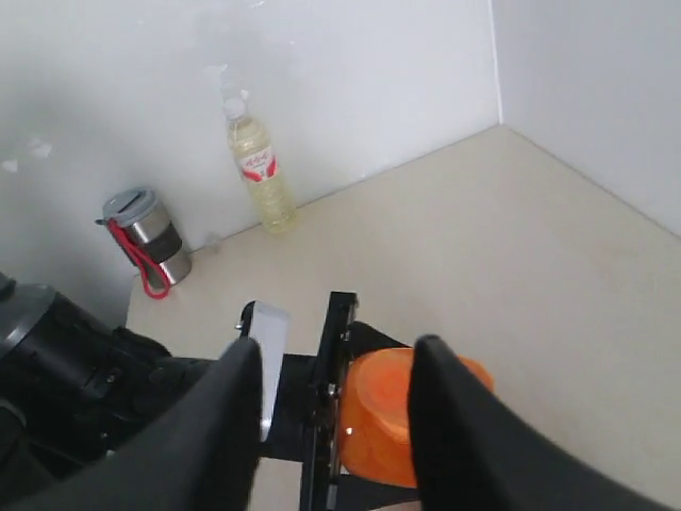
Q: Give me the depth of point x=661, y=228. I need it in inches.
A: 26 inches.
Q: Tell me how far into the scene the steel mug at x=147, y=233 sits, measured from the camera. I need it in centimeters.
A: 81 centimeters.
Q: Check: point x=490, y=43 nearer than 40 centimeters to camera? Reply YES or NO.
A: NO.
